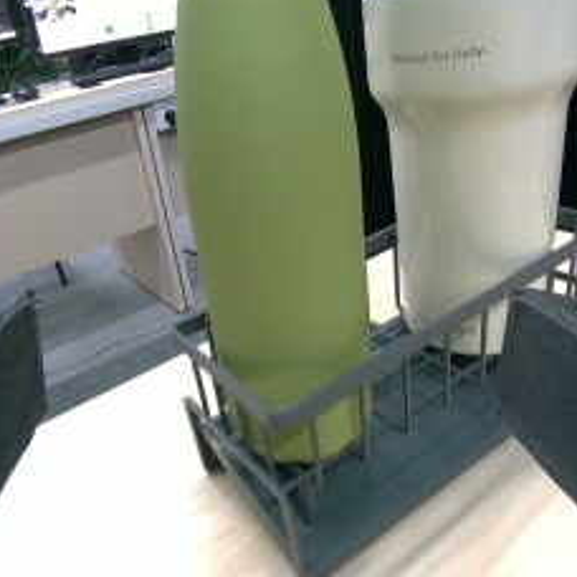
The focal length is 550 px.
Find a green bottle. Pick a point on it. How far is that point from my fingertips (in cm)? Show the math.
Where the fingertips would meet: pixel (274, 309), depth ~ 11.4 cm
Green bottle: pixel (261, 92), depth ~ 18.0 cm
Forward = object depth - fingertip depth = 18.0 - 11.4 = 6.6 cm
Right of the fingertips ~ 0.2 cm
Down from the fingertips ~ -6.7 cm
Straight-line distance = sqrt(forward**2 + right**2 + down**2) = sqrt(6.6**2 + 0.2**2 + (-6.7)**2) = 9.4 cm
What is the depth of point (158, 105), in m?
1.564
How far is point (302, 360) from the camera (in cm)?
22.3
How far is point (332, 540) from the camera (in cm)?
25.4
